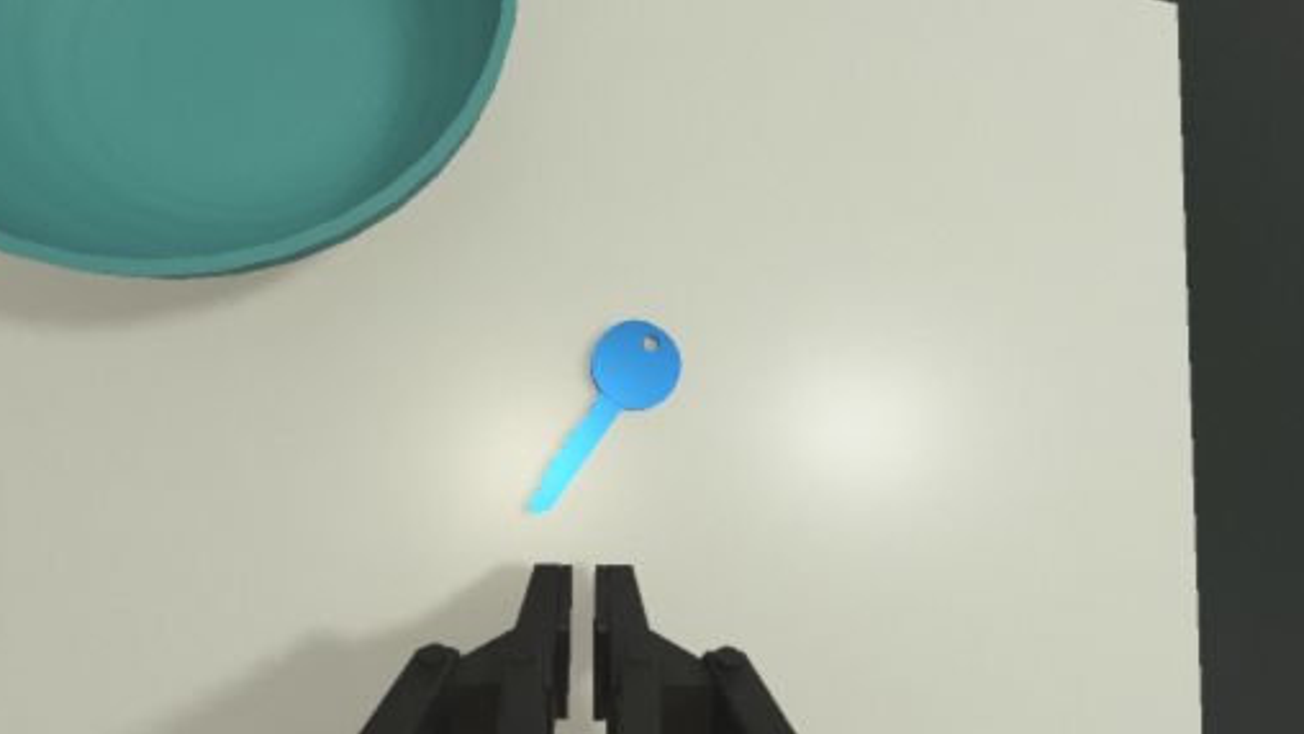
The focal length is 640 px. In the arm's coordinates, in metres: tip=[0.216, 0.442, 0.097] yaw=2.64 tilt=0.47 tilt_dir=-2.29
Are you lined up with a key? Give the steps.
Key: pixel (619, 388)
Going straight down, the gripper lands at: (579, 599)
Gap right in the picture: about 0.008 m
Gap up in the picture: about 0.049 m
Picture right, in the arm's axes = (cos(yaw), sin(yaw)) = (cos(2.64), sin(2.64)) = (-0.877, 0.481)
Picture up, in the arm's axes = (-sin(yaw), cos(yaw)) = (-0.481, -0.877)
Move = gap right * picture right + gap up * picture up = 0.008 * (-0.877, 0.481) + 0.049 * (-0.481, -0.877) = (-0.031, -0.039) m
Target = tip + move = (0.216, 0.442) + (-0.031, -0.039) = (0.185, 0.403) m
Distance to move = sqrt((-0.031)^2 + (-0.039)^2) = 0.050 m
Lined up (within 0.02 m)? 0.050 >= 0.02, so no
